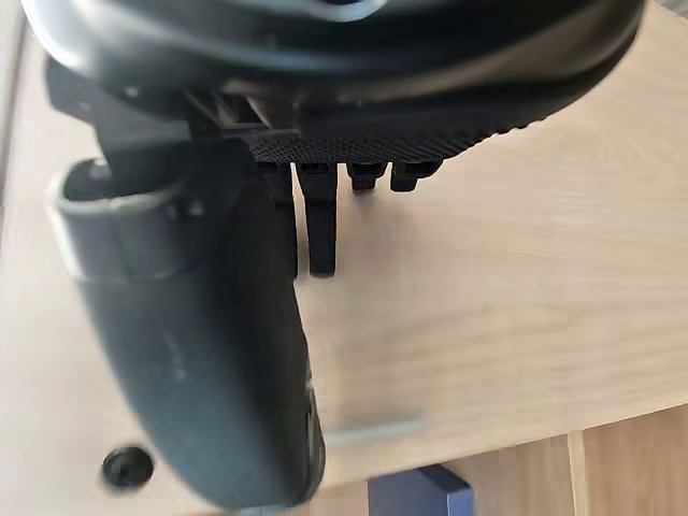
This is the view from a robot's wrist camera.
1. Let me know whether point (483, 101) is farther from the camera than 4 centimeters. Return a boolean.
True
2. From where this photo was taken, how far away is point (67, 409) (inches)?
The range from the camera to point (67, 409) is 5.5 inches.
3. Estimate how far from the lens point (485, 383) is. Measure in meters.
Point (485, 383) lies at roughly 0.209 meters from the camera.
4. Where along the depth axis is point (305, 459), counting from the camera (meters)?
The z-distance from the camera to point (305, 459) is 0.074 meters.
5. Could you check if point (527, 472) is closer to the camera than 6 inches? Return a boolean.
False
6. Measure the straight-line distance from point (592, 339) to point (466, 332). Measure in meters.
The segment joining point (592, 339) and point (466, 332) has a length of 0.116 meters.
